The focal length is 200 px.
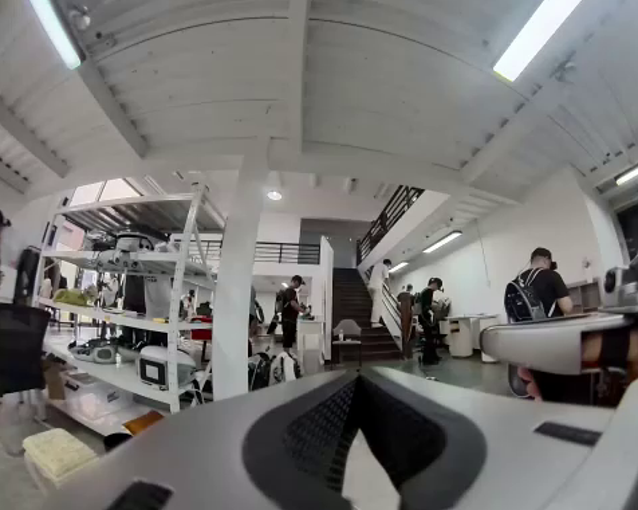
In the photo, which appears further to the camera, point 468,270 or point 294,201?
point 294,201

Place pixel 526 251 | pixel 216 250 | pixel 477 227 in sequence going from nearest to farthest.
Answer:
1. pixel 526 251
2. pixel 477 227
3. pixel 216 250

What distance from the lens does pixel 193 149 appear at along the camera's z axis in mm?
1838

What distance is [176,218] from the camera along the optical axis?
4.715ft

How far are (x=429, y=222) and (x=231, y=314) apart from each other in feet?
10.003

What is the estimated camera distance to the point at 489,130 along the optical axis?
135.8 centimetres

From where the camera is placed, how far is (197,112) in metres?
1.535

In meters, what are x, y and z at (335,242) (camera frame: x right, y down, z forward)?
(0.616, -0.479, 7.468)

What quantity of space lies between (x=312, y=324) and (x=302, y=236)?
466.3cm

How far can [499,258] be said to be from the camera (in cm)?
239.5

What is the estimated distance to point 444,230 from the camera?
3.480m

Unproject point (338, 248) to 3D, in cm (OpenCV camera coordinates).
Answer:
(70.9, -22.8, 739.0)

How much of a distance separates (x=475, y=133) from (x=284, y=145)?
1.855m

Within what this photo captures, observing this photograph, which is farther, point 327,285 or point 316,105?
point 327,285

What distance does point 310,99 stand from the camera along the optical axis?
1465 millimetres

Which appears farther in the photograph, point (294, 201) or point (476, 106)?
point (294, 201)

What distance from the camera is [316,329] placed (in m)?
3.132

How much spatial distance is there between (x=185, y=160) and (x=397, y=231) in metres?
3.554

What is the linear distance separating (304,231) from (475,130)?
251.68 inches

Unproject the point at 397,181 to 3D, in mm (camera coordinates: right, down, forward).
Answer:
(835, -814, 2045)

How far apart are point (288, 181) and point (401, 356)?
6.439 metres

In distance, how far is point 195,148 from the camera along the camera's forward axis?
1.843m

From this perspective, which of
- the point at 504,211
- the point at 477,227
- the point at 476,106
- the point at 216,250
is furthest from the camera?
the point at 216,250
